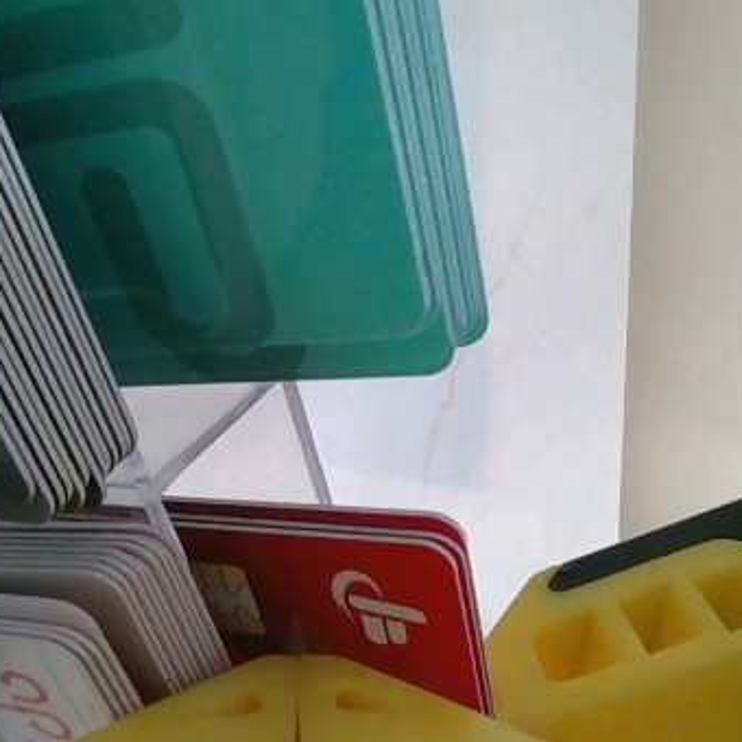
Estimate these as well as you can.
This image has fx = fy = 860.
A pointer held at the white logo at 348,590 should indicate the thin plastic credit cards at 221,121. Which way in the image does it aim horizontally, left or right? left
One statement says the thin plastic credit cards at 221,121 is right of the image centre; another says it is left. Which should be rejected, the second or the first? the first
Moving your eyes upward from the bottom of the picture, which do you hit first: the white logo at 348,590 or the thin plastic credit cards at 221,121? the white logo
